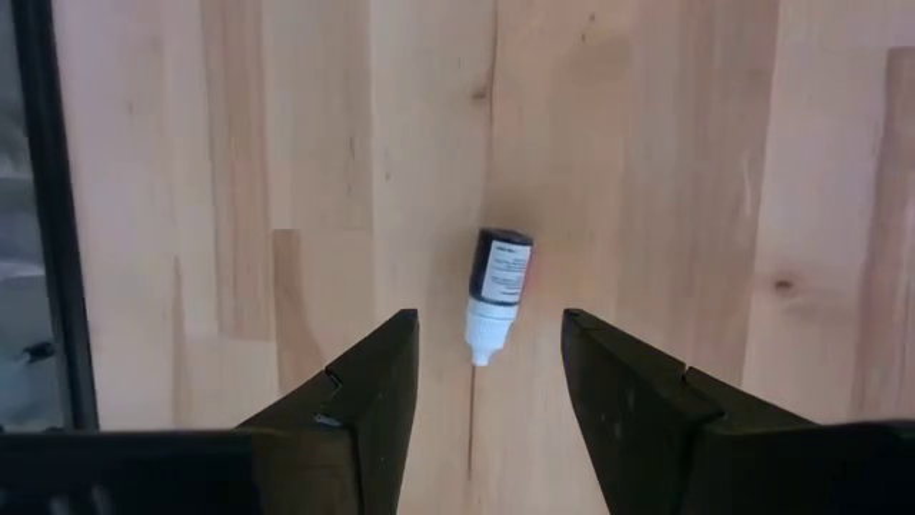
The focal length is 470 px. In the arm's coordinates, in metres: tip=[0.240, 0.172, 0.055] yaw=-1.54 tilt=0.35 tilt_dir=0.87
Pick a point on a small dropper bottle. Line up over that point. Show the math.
Small dropper bottle: pixel (503, 245)
Spot straight below the gripper: (523, 291)
Gap right in the image ≈ -0.006 m
Gap up in the image ≈ 0.016 m
Image right, in the arm's axes = (cos(yaw), sin(yaw)) = (cos(-1.54), sin(-1.54)) = (0.031, -1.000)
Image up, in the arm's axes = (-sin(yaw), cos(yaw)) = (1.000, 0.031)
Move = gap right × image right + gap up × image up = -0.006 × (0.031, -1.000) + 0.016 × (1.000, 0.031) = (0.016, 0.006) m
New position = tip + move = (0.240, 0.172) + (0.016, 0.006) = (0.256, 0.178) m
Distance to move = √(0.016² + 0.006²) = 0.017 m
Already lined up (within 0.02 m)? 0.017 < 0.02, so yes
